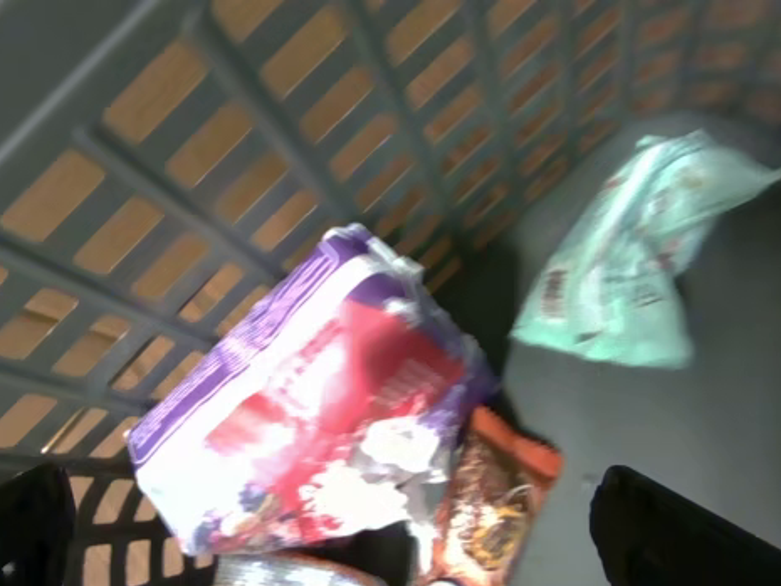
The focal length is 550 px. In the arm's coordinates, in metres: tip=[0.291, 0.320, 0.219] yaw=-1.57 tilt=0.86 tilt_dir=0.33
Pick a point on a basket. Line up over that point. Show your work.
Basket: at (84, 177)
Spot straight below the gripper: (454, 498)
Gap right in the picture ≈ -0.061 m
Gap up in the picture ≈ 0.072 m
Picture right, in the arm's axes = (cos(yaw), sin(yaw)) = (cos(-1.57), sin(-1.57)) = (0.001, -1.000)
Picture up, in the arm's axes = (-sin(yaw), cos(yaw)) = (1.000, 0.001)
Move = gap right * picture right + gap up * picture up = -0.061 * (0.001, -1.000) + 0.072 * (1.000, 0.001) = (0.072, 0.061) m
New position = tip + move = (0.291, 0.320) + (0.072, 0.061) = (0.363, 0.381) m
Length of the move = sqrt(0.072^2 + 0.061^2) = 0.094 m
Lined up already (within 0.02 m)? 0.094 >= 0.02, so no
